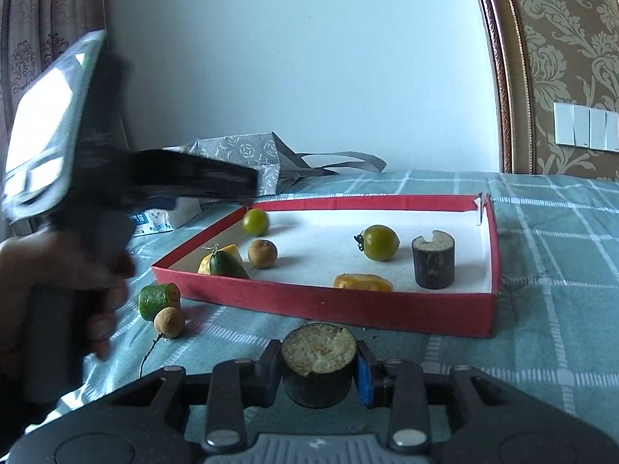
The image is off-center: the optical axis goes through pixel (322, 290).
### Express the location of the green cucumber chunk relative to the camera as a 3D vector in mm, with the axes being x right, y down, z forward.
(-139, 28, 256)

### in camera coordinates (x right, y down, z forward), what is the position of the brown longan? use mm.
(-53, -16, 312)

